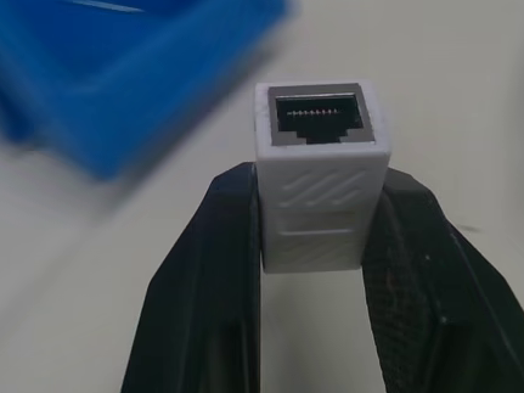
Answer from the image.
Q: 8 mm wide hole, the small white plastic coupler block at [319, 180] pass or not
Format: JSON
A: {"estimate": false}
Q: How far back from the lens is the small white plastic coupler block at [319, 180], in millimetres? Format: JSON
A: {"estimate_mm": 78}
